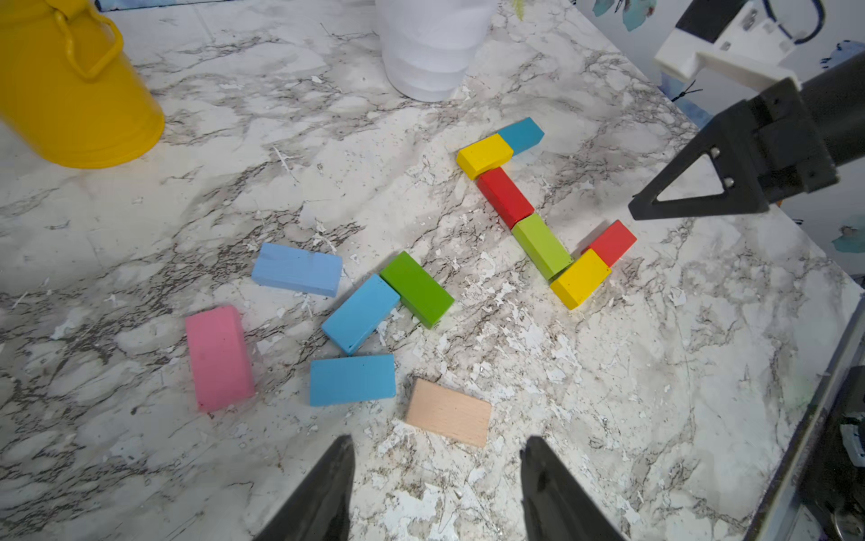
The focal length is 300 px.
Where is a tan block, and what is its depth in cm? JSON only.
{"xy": [448, 411], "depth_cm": 21.8}
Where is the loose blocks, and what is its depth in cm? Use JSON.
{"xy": [361, 314], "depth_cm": 23.2}
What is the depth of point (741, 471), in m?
0.271
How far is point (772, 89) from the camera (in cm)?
17.8
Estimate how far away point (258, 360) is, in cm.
21.7
